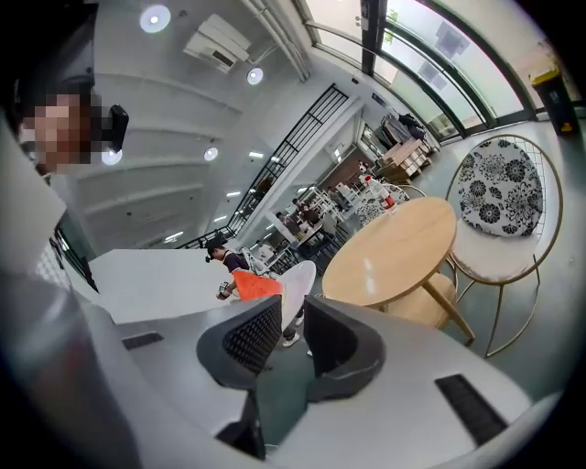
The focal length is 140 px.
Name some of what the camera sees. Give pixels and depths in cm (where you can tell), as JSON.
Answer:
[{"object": "wedge", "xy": [255, 285], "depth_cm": 16.3}, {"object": "plate", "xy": [295, 283]}]

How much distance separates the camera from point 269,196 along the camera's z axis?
4857mm

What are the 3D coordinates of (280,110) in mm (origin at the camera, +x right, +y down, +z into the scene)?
(-438, -3988, 3764)

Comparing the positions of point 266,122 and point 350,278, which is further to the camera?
point 266,122

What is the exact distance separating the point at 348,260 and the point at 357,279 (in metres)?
0.172

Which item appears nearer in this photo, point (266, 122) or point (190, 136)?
point (190, 136)

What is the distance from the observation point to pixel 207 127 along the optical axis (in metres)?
3.364

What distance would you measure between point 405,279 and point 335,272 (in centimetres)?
33.4

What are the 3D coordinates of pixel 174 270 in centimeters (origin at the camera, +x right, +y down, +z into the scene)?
(-272.6, 93.6, 251.5)

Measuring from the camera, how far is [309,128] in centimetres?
381.1

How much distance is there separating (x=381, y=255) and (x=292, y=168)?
4.413m

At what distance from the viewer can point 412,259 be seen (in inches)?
11.12

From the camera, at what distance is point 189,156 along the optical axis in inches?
144.56

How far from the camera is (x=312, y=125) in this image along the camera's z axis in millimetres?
3744

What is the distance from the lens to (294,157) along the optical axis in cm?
417.7

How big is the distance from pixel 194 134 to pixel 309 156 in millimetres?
3720

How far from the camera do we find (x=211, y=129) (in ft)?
11.554

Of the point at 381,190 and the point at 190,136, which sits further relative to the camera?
the point at 190,136
